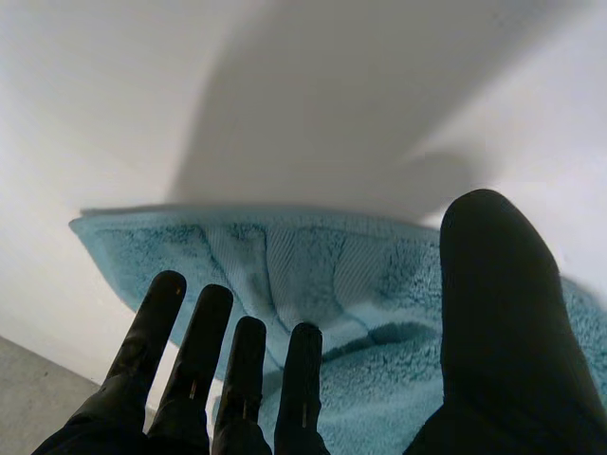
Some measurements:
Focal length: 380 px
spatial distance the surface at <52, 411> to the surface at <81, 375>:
2.2 inches
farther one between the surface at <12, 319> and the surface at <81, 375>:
the surface at <81, 375>
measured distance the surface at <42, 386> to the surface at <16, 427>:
2.2 inches
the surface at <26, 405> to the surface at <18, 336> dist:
4.0 inches
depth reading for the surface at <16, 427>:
19.9 inches
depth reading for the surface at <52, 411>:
21.0 inches
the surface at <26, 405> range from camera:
20.5 inches
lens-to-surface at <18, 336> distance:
20.0 inches
